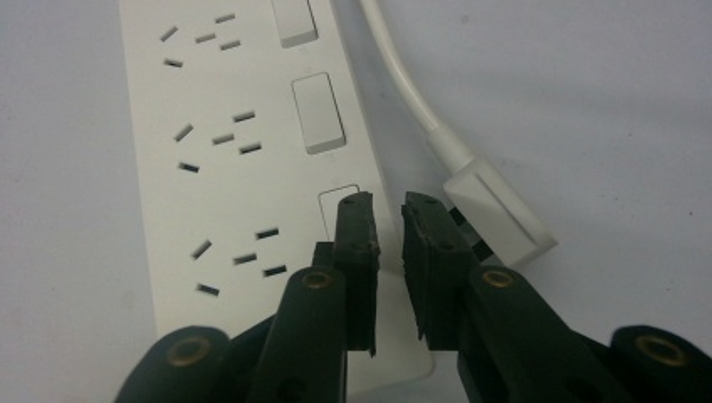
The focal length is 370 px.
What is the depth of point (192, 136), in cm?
13.3
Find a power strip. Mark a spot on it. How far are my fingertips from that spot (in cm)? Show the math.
Where the fingertips would meet: pixel (384, 222), depth ~ 11.2 cm
Power strip: pixel (256, 151), depth ~ 12.9 cm
Forward = object depth - fingertip depth = 12.9 - 11.2 = 1.7 cm
Right of the fingertips ~ -4.4 cm
Down from the fingertips ~ -2.4 cm
Straight-line distance = sqrt(forward**2 + right**2 + down**2) = sqrt(1.7**2 + (-4.4)**2 + (-2.4)**2) = 5.3 cm
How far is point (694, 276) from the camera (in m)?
0.13
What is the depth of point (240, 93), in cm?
13.5
